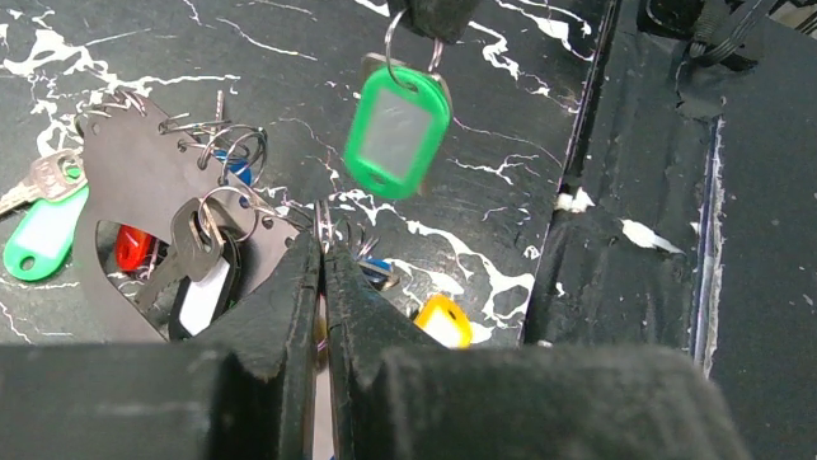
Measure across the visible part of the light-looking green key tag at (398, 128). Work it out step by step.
True size ~ 3.3 cm
Opposite edges: (382, 197), (413, 69)
Apparent size = sqrt((413 - 382)**2 + (197 - 69)**2) = 132 px
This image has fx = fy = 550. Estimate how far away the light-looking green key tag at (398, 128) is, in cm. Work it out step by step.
Depth = focal length * true size / apparent size = 550 * 3.3 / 132 = 13.8 cm
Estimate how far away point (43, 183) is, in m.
0.221
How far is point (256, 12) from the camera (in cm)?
27.6
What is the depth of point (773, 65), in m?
0.309
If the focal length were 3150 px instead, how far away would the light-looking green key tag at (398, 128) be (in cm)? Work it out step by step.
Depth = focal length * true size / apparent size = 3150 * 3.3 / 132 = 78.8 cm
